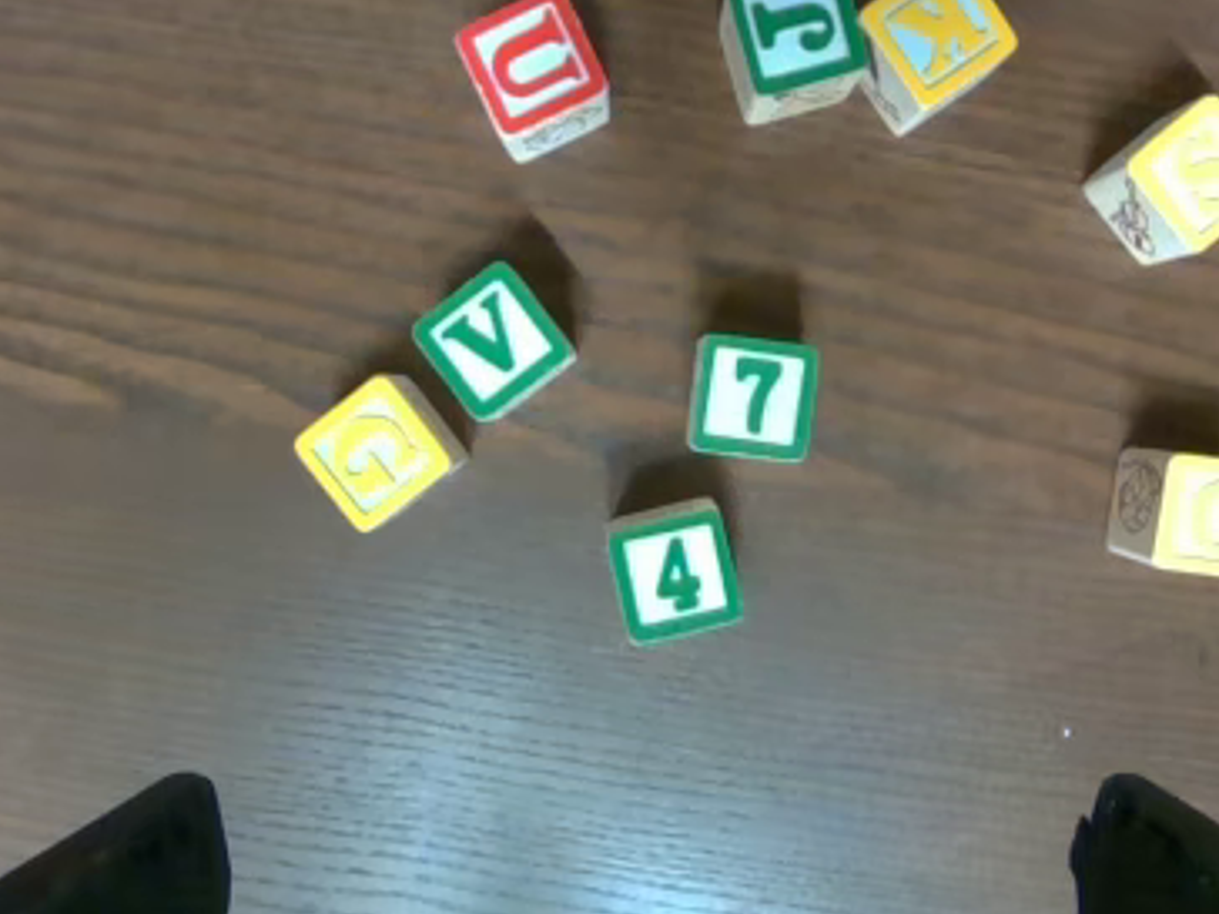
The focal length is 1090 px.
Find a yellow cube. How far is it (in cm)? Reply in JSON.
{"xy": [380, 450], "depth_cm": 27.7}
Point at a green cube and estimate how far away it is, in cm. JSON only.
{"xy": [758, 373], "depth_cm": 27.6}
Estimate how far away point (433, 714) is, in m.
0.311
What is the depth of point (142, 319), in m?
0.305
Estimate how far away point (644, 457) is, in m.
0.308
